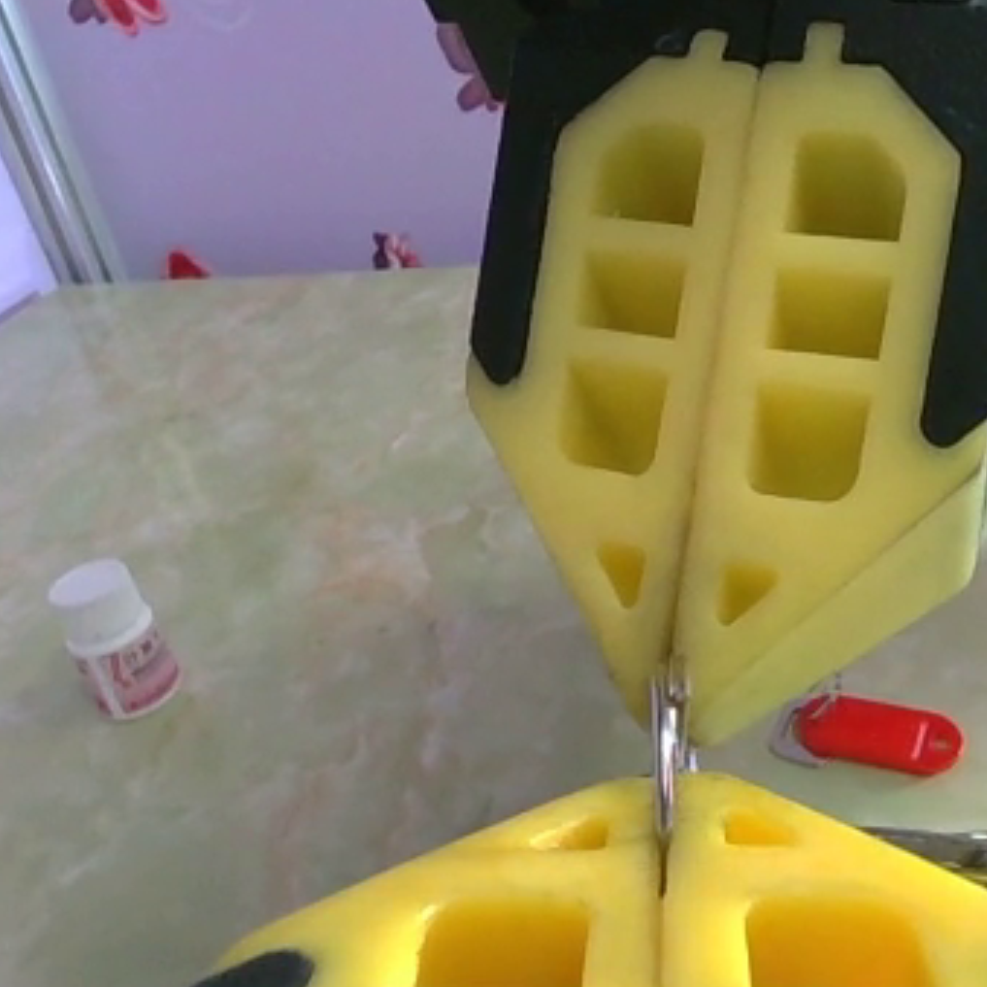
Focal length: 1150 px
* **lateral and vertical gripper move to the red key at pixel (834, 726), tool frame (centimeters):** 5 right, then 18 down
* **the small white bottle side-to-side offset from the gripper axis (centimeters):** 18 left
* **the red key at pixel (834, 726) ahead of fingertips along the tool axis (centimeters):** 18
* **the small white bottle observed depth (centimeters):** 38
